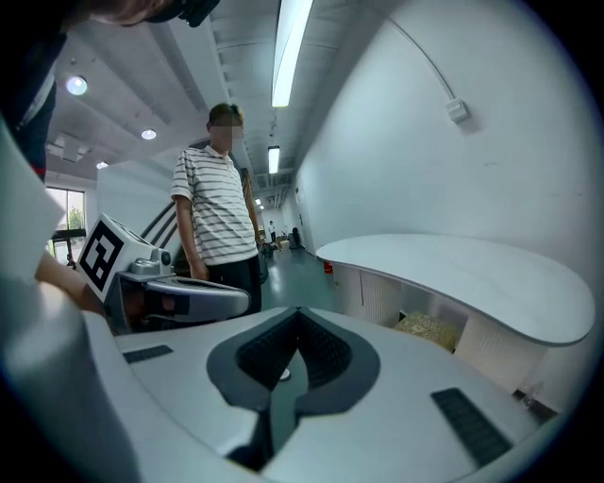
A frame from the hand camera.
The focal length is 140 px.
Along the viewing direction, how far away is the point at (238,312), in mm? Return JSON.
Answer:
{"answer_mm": 129}
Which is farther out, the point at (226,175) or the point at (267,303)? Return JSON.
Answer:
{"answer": "point at (267,303)"}
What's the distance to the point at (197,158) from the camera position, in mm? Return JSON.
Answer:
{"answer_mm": 535}
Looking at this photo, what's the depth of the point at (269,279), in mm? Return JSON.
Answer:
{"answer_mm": 2510}
